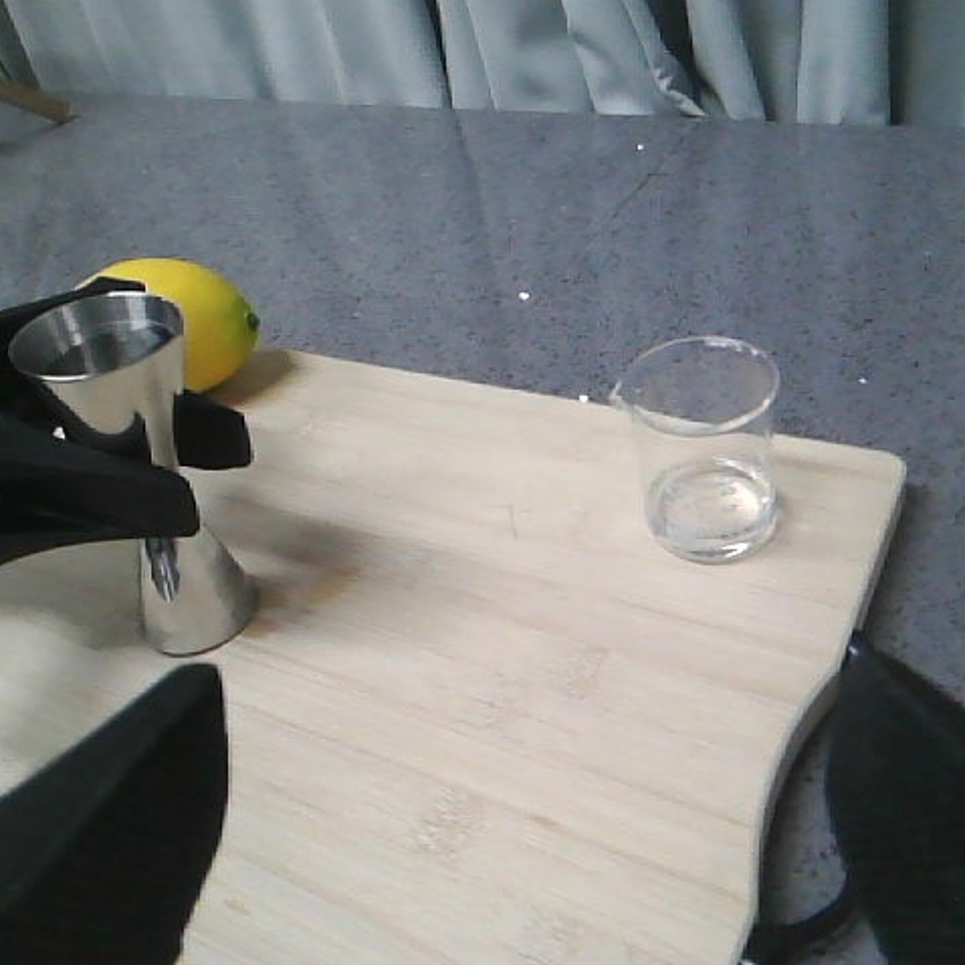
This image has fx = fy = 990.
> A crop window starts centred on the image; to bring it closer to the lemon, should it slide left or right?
Left
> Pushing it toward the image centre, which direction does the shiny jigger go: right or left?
Right
